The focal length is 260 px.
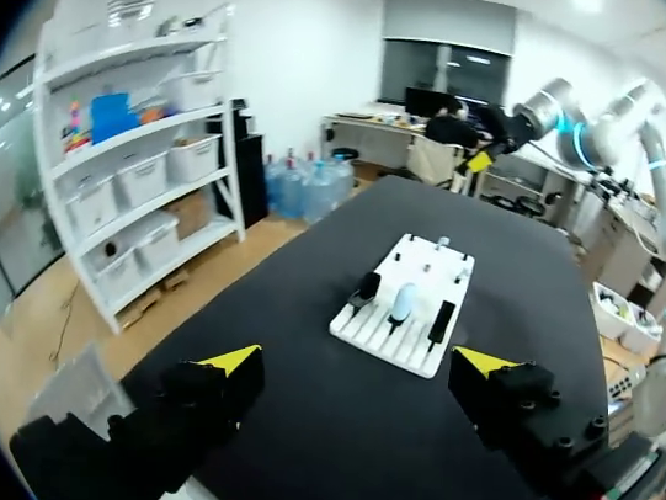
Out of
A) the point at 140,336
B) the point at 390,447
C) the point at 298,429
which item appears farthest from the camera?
the point at 140,336

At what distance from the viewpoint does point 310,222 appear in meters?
2.033

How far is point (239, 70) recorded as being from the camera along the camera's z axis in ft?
5.188

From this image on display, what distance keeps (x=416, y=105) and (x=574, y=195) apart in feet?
6.287

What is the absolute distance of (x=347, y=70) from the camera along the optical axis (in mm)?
2569

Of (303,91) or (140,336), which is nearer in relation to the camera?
(140,336)

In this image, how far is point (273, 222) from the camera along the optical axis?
2.092 m

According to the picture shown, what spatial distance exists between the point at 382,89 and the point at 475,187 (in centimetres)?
177.2

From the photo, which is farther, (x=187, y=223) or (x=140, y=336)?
(x=187, y=223)

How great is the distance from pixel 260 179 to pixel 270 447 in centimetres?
190.8

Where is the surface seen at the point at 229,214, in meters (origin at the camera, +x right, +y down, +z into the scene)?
(-0.789, -0.267, 1.854)

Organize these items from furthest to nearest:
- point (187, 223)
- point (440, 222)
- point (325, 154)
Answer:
point (325, 154), point (187, 223), point (440, 222)

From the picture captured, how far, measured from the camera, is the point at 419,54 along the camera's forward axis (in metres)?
2.326

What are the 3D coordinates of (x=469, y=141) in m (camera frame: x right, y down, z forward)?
(1.070, -0.883, 1.731)

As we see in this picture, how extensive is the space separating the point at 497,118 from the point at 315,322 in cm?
46.6

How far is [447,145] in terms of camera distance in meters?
1.693

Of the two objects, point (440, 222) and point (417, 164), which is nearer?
point (440, 222)

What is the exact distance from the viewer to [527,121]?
0.350 m

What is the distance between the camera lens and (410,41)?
2280 mm

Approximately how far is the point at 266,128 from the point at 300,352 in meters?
2.207

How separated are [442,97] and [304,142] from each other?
151.9 cm

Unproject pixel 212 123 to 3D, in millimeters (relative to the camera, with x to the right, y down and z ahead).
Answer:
(-858, -876, 1519)

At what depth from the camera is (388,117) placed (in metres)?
2.334
